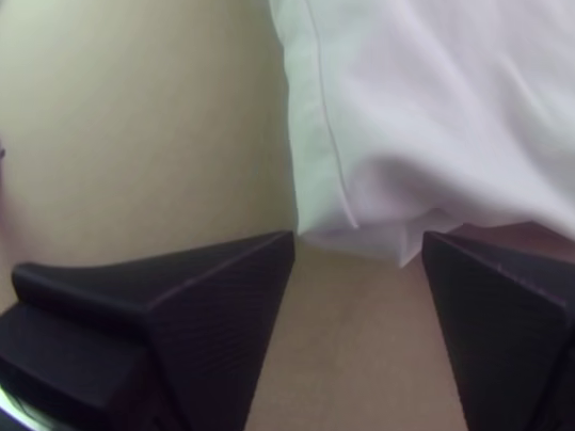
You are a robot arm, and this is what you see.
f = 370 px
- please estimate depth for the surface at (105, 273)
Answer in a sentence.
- The photo places the surface at (105, 273) at a depth of 5.9 cm.
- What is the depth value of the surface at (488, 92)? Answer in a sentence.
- Relative to the camera, the surface at (488, 92) sits at a depth of 10.5 cm.
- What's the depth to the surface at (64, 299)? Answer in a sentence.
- The photo places the surface at (64, 299) at a depth of 5.0 cm.
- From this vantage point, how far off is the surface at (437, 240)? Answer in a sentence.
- From where the picture was taken, the surface at (437, 240) is about 8.8 cm away.
